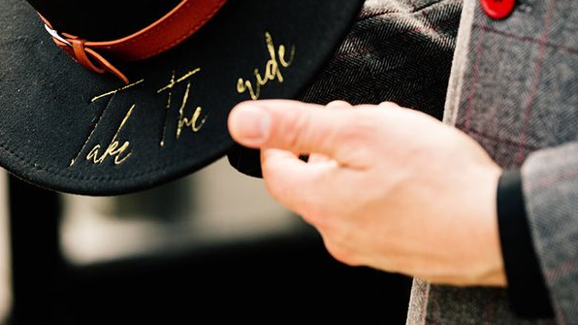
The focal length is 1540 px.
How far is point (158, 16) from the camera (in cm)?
85.8
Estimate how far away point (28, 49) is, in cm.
95.8
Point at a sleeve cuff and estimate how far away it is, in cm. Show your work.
Location: (519, 251)
Endpoints: (503, 172), (532, 317)
Apparent span = √((532 − 503)² + (317 − 172)²) = 148 px
Actual span ≈ 7.0 cm
Depth = focal length × actual span ÷ apparent span = 1540 × 7.0 ÷ 148 = 72.8 cm
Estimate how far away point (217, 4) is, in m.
0.84
